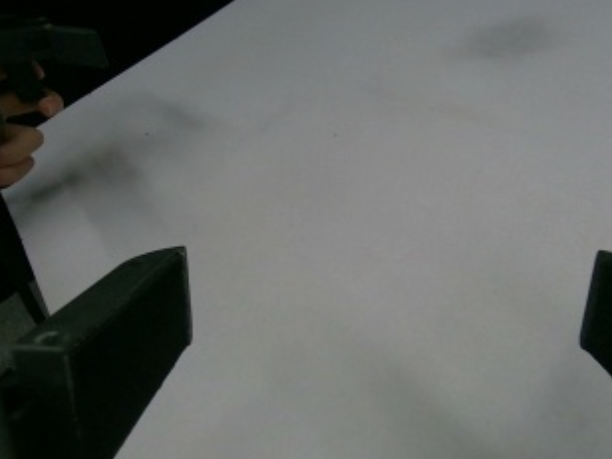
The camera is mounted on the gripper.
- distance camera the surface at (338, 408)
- 0.175 m
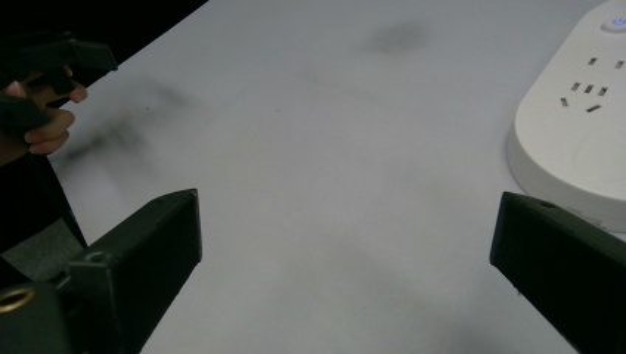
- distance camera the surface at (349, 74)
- 0.318 m
